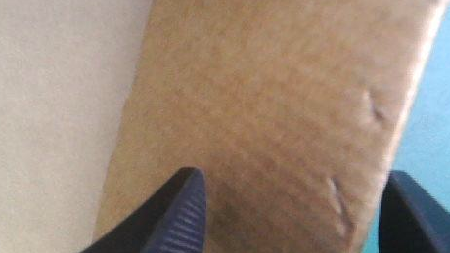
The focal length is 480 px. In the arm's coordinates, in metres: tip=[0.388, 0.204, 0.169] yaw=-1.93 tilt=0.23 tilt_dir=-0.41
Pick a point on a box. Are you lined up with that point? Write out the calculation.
Box: at (290, 33)
Going straight down, the gripper lands at: (292, 203)
Gap right in the image ≈ -0.001 m
Gap up in the image ≈ 0.043 m
Image right, in the arm's axes = (cos(yaw), sin(yaw)) = (cos(-1.93), sin(-1.93)) = (-0.352, -0.936)
Image up, in the arm's axes = (-sin(yaw), cos(yaw)) = (0.936, -0.352)
Move = gap right × image right + gap up × image up = -0.001 × (-0.352, -0.936) + 0.043 × (0.936, -0.352) = (0.041, -0.014) m
New position = tip + move = (0.388, 0.204) + (0.041, -0.014) = (0.429, 0.190) m
Distance to move = √(0.041² + (-0.014)²) = 0.043 m
Lined up (within 0.02 m)? 0.043 ≥ 0.02, so no
